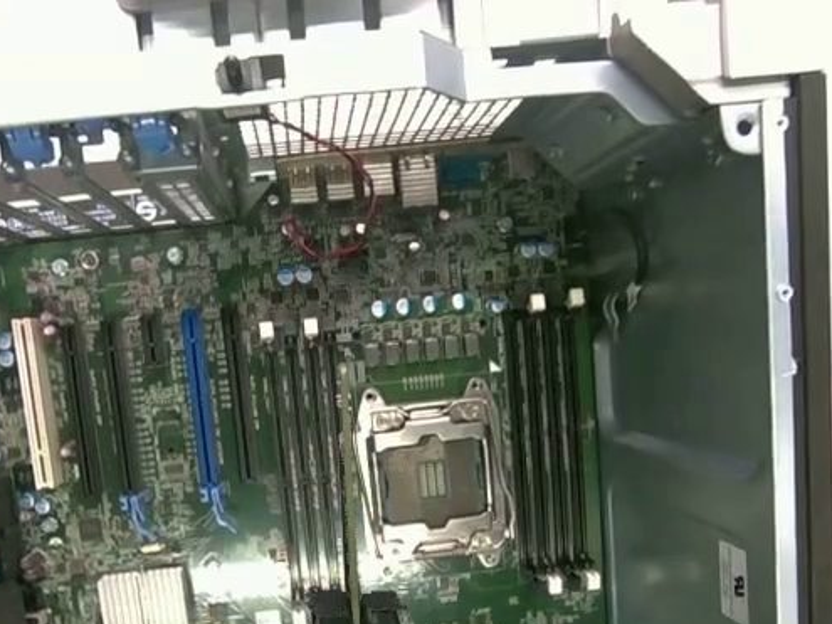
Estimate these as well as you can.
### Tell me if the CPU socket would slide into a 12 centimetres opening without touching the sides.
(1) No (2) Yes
2

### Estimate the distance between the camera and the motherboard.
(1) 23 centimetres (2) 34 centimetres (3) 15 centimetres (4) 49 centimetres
2

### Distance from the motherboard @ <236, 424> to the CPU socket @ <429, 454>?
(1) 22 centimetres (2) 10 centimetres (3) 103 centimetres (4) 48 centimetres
2

